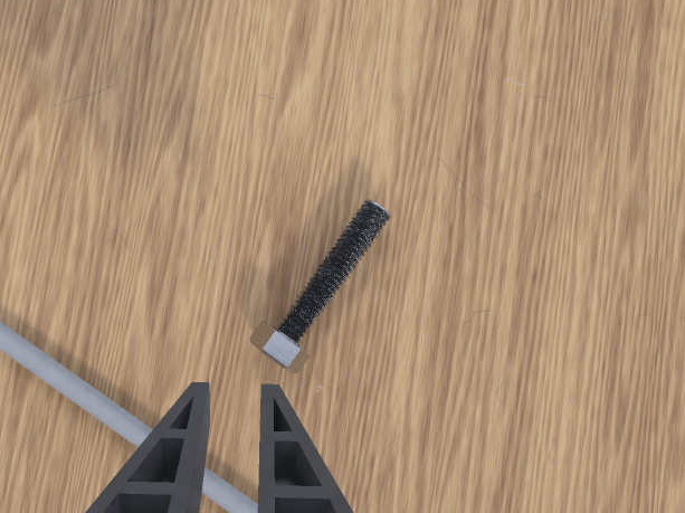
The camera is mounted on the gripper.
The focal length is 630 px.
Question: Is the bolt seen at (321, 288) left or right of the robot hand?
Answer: right

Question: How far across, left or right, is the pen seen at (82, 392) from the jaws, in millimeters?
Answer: Around 58 millimeters to the left.

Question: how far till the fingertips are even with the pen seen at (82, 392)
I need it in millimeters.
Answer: About 45 millimeters, forward only.

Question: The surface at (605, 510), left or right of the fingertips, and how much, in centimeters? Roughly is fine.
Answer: 13 centimeters to the right or so.

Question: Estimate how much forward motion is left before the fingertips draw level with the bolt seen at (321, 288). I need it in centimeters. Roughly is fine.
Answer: 6 centimeters more.

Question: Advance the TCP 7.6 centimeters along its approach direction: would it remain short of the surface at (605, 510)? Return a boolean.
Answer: False

